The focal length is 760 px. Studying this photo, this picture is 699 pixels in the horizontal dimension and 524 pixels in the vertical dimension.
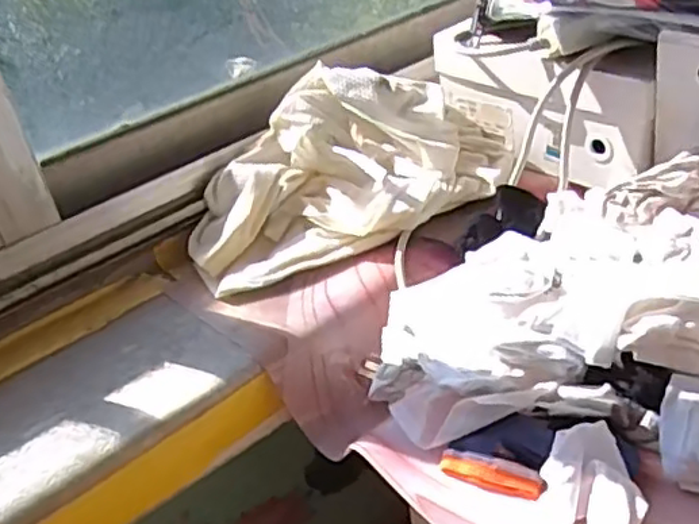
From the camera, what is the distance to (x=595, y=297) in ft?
1.72

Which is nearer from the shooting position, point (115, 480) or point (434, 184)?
point (115, 480)

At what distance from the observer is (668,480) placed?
47.1cm

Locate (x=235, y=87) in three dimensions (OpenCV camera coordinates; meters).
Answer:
(-0.116, -0.179, 0.776)

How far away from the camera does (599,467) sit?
45.0 cm

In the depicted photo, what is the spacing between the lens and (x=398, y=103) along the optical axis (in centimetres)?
75.0

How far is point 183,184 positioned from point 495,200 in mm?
297

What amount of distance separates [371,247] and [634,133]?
254 mm

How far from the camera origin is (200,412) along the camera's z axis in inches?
22.52

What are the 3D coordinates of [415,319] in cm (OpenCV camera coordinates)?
(5.5, 4.7, 62.4)

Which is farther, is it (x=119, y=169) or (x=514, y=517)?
(x=119, y=169)

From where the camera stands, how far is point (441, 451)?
20.24 inches

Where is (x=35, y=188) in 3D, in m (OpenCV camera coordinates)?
(-0.261, -0.061, 0.631)

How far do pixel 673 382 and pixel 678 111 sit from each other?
270 mm

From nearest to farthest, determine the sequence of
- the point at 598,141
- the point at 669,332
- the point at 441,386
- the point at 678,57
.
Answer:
the point at 669,332
the point at 441,386
the point at 678,57
the point at 598,141

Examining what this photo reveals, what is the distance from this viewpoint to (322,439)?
0.60 metres

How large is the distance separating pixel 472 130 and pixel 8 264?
0.47m

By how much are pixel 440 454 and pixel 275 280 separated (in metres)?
0.23

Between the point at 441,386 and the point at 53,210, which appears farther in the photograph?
the point at 53,210

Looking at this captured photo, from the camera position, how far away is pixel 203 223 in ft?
2.36

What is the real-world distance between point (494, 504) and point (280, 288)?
275 mm

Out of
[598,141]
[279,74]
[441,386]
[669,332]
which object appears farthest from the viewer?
[279,74]

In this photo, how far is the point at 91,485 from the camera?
0.53 meters
